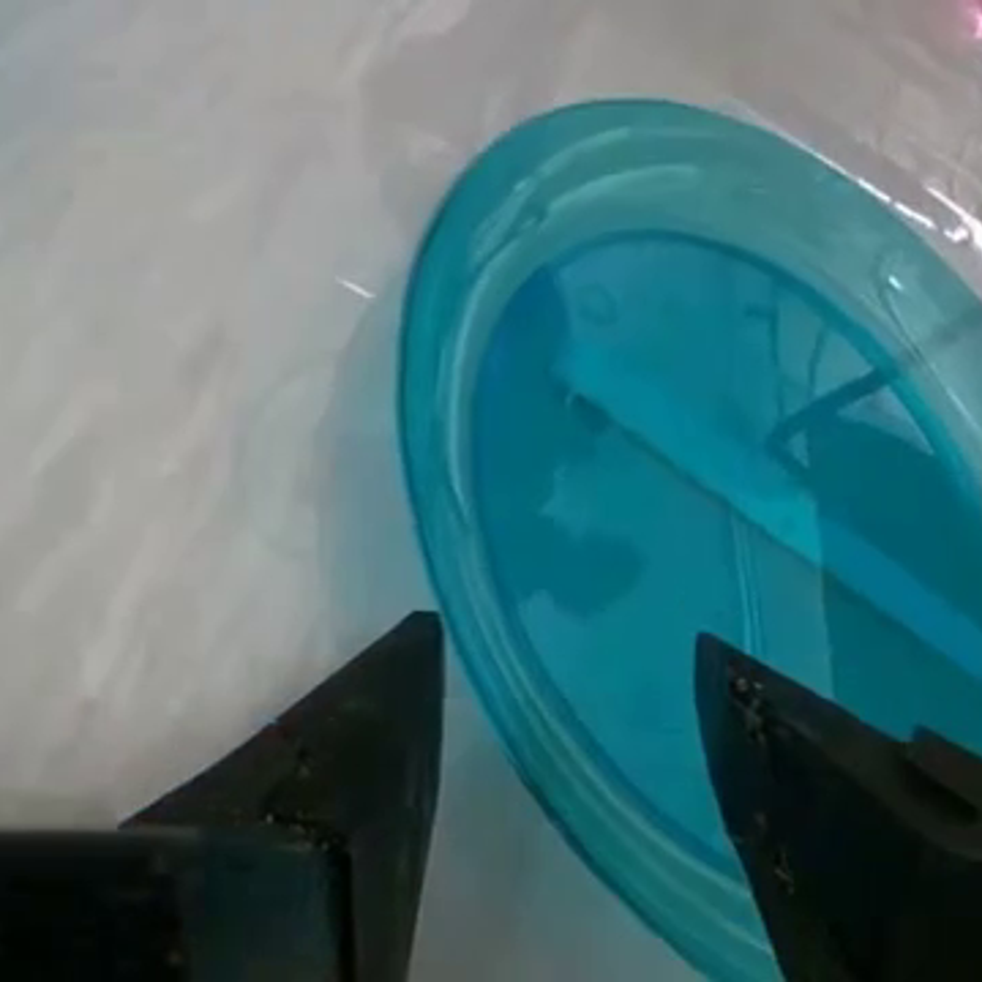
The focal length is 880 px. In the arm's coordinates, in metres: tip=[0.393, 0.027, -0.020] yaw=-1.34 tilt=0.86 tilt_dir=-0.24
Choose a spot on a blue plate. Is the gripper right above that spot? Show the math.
Blue plate: at (675, 478)
Where the gripper would land: (447, 682)
Error right in the picture: about 0.048 m
Error up in the picture: about 0.043 m
Picture right, in the arm's axes = (cos(yaw), sin(yaw)) = (cos(-1.34), sin(-1.34)) = (0.229, -0.973)
Picture up, in the arm's axes = (-sin(yaw), cos(yaw)) = (0.973, 0.229)
Move = error right * picture right + error up * picture up = 0.048 * (0.229, -0.973) + 0.043 * (0.973, 0.229) = (0.053, -0.037) m
Goal = tip + move = (0.393, 0.027) + (0.053, -0.037) = (0.446, -0.010) m
Length of the move = sqrt(0.053^2 + (-0.037)^2) = 0.065 m
Lined up (within 0.02 m)? 0.065 >= 0.02, so no
